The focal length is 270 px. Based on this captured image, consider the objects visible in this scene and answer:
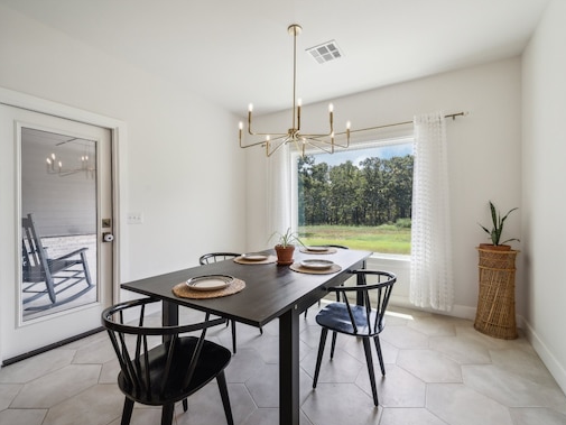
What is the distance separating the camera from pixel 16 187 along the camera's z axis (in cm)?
221

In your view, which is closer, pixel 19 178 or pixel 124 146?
pixel 19 178

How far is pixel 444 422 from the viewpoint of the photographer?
1.45 metres

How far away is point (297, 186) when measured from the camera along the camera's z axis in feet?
13.5

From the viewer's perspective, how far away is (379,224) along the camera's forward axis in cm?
346

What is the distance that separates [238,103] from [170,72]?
982 mm

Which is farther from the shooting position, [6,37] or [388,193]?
[388,193]

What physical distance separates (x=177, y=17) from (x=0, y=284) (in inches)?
97.8

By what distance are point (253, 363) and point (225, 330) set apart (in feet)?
2.25

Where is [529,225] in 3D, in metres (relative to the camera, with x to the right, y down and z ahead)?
(2.24, 0.12, 2.32)

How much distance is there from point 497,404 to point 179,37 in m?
3.60

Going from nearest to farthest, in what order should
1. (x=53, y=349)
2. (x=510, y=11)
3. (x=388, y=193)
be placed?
(x=510, y=11) → (x=53, y=349) → (x=388, y=193)

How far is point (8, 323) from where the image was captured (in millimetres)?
2190

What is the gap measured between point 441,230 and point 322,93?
2.19 m

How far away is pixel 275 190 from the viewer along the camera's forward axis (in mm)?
3993

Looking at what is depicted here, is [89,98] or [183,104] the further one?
[183,104]

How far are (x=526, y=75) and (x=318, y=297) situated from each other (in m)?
2.85

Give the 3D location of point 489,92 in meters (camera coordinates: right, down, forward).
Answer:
(2.12, -1.23, 2.64)

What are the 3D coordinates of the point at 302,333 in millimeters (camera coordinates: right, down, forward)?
(190, 1159, 2544)

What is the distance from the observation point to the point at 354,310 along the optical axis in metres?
1.95

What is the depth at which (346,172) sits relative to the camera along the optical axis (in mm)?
3700

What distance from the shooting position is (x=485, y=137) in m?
2.67

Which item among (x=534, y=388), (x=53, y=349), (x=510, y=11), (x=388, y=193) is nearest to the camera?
(x=534, y=388)
